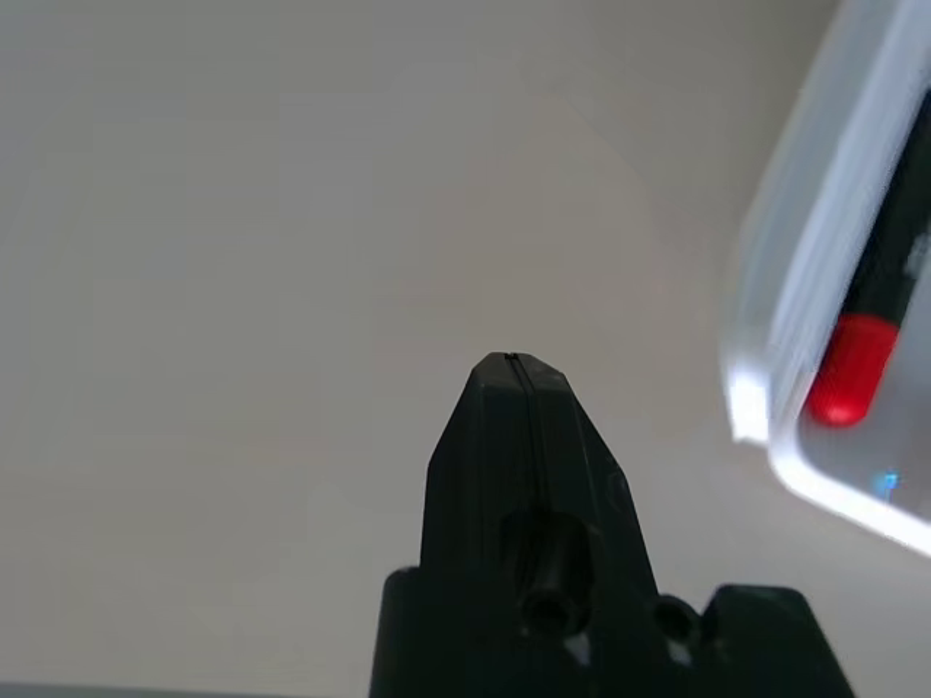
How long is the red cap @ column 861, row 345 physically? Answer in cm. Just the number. 3.4
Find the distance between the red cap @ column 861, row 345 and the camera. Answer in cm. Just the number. 16.4
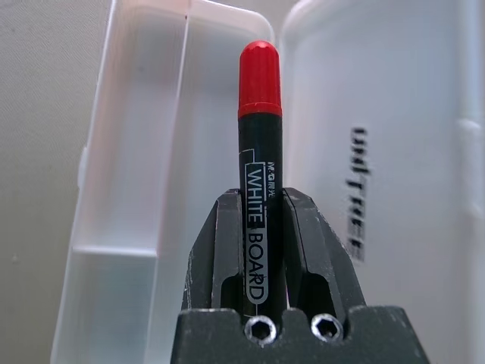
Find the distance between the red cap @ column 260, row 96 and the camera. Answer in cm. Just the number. 10.5
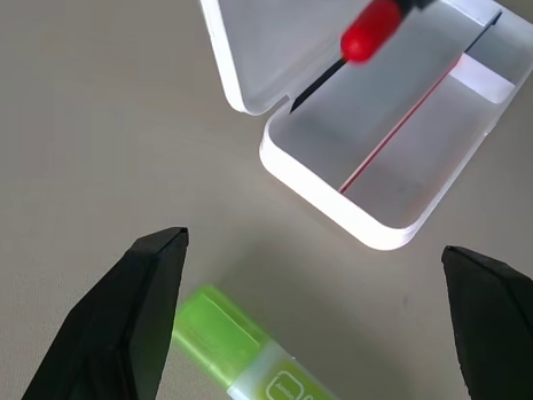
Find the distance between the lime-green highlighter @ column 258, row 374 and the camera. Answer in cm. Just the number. 16.3
